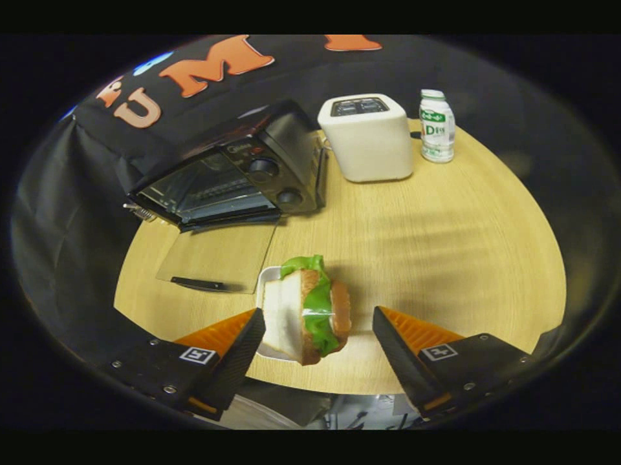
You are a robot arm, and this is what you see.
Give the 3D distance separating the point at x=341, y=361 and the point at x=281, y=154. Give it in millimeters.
289 millimeters
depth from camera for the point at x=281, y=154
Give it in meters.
0.226 meters
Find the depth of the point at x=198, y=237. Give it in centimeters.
44.4 centimeters
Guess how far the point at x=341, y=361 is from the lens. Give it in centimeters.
20.6 centimeters
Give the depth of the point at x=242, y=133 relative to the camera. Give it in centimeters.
19.8 centimeters
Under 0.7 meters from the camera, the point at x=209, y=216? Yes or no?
yes
